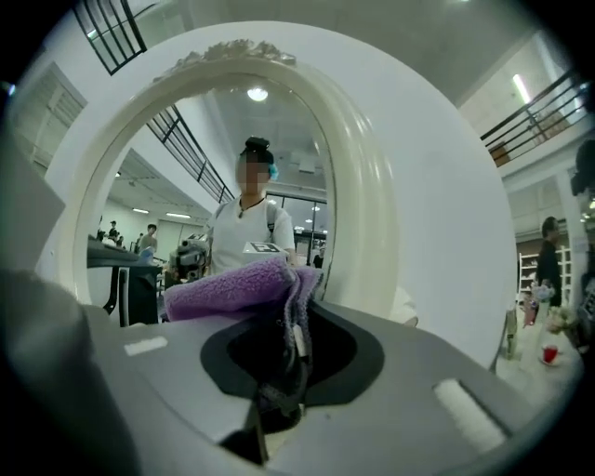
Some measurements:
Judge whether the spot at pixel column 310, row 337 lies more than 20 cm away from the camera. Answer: no
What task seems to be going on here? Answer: Someone seems to be wiping a mirror with a cloth held in a gripper.
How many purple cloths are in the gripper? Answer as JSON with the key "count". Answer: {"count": 1}
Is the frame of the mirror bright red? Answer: No, the mirror's frame is a pale cream colour.
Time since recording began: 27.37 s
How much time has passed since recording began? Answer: 27.37 s
